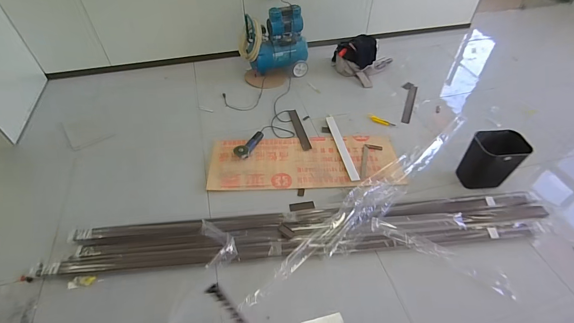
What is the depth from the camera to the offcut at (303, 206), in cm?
181.2
